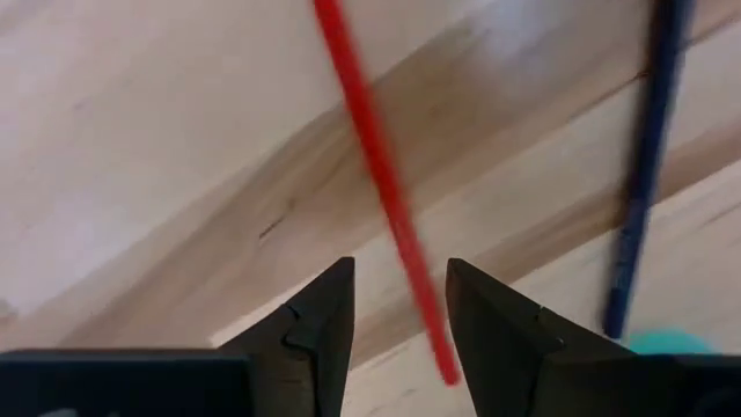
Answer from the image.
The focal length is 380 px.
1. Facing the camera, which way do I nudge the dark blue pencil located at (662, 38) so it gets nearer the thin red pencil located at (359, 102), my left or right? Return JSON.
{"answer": "right"}
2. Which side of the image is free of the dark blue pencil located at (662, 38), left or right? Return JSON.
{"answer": "left"}
